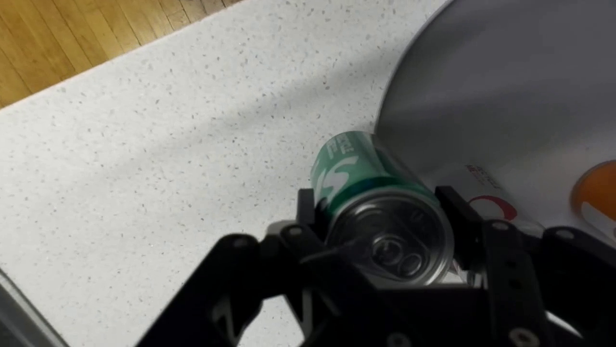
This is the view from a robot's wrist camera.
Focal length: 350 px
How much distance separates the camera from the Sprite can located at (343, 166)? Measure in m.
0.170 meters

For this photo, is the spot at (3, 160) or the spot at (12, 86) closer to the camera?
The spot at (3, 160)

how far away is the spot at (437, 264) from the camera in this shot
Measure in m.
0.142 meters

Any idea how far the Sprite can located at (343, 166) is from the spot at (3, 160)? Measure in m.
0.300 meters

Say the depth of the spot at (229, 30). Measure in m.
0.254 meters

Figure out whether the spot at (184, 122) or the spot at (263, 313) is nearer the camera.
The spot at (184, 122)

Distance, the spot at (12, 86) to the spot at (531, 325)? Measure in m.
1.503 meters

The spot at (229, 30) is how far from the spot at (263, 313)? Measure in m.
0.263 meters

